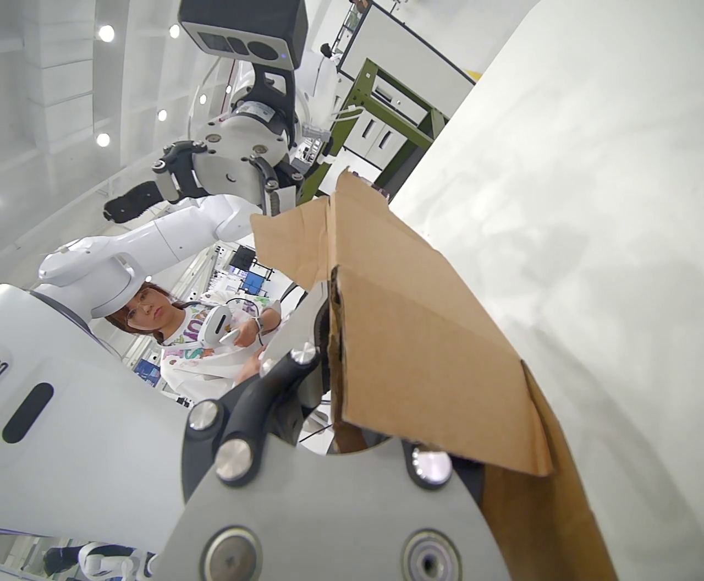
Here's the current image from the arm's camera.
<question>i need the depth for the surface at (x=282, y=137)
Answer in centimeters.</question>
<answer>21.7 centimeters</answer>
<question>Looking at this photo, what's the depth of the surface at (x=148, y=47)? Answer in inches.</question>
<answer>147.0 inches</answer>
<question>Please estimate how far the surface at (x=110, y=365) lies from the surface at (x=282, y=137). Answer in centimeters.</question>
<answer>41.1 centimeters</answer>
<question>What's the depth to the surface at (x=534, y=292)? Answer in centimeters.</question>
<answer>21.8 centimeters</answer>
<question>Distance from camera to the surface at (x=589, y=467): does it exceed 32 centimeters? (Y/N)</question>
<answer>N</answer>
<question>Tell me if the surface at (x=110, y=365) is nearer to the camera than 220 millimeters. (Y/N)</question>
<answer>N</answer>
